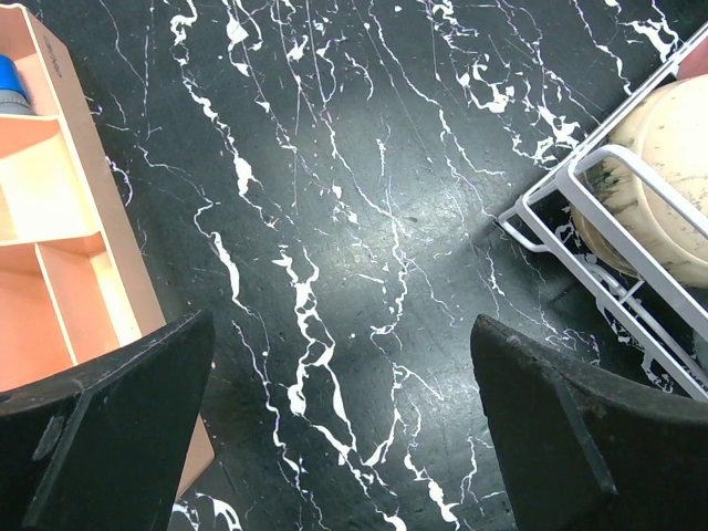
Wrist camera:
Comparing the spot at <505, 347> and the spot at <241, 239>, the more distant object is the spot at <241, 239>.
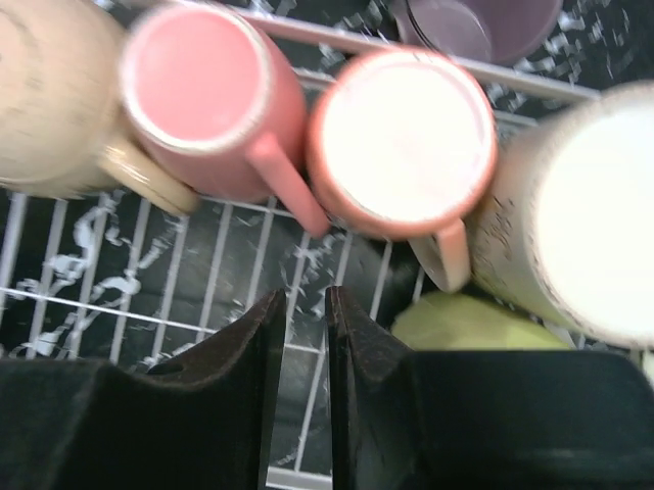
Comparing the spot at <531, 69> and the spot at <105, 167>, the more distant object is the spot at <531, 69>.
